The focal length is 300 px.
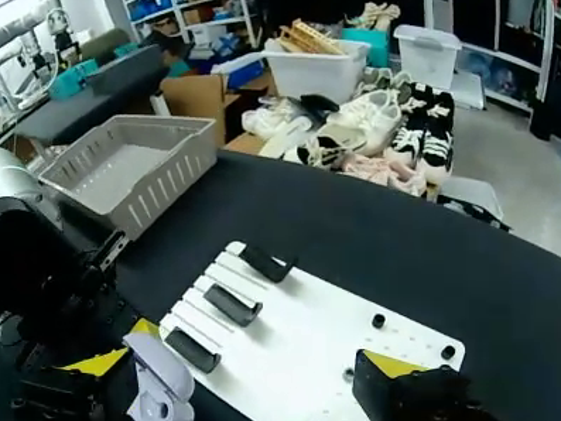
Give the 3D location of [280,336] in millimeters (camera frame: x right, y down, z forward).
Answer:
(2, 122, 271)

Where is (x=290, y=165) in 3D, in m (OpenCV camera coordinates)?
(0.017, -0.074, 0.489)

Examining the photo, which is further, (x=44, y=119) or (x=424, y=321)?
(x=44, y=119)

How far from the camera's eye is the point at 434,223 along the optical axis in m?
0.362

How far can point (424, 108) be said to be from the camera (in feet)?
3.184

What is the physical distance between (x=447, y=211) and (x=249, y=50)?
347.3cm

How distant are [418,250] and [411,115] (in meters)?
0.733

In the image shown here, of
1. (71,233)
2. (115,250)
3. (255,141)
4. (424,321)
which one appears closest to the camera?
(115,250)

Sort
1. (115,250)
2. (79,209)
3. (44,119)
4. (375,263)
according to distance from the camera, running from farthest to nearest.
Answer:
1. (44,119)
2. (79,209)
3. (375,263)
4. (115,250)

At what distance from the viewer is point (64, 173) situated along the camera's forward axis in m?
0.542

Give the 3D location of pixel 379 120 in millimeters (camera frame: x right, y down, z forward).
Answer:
(321, -293, 898)

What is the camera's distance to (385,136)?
2.917 feet

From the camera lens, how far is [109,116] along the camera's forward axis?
1137mm

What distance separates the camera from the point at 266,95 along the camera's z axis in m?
1.978

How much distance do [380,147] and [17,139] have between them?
294.3 cm

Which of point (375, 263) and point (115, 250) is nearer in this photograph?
point (115, 250)

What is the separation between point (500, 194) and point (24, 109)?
12.840 ft

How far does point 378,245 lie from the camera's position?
34.8 centimetres

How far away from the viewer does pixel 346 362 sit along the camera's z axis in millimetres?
244

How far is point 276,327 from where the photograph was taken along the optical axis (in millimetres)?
279

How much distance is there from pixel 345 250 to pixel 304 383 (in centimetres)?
16.5

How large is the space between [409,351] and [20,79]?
4.469m

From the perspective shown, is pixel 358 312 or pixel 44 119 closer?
pixel 358 312
